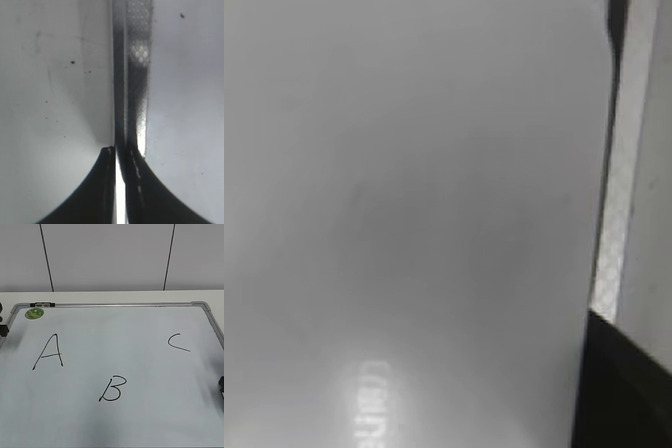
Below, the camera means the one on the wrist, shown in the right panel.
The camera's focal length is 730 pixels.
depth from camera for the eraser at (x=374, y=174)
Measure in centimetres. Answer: I'd estimate 9.7 cm.
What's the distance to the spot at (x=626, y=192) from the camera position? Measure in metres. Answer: 0.138 m.
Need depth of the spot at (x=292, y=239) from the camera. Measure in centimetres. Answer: Somewhere near 9.9 cm.
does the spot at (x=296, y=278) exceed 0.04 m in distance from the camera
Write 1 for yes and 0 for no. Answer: 1
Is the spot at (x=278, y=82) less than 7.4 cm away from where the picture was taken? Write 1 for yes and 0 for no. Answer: 0
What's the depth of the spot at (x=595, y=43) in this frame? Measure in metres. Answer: Somewhere near 0.095 m.
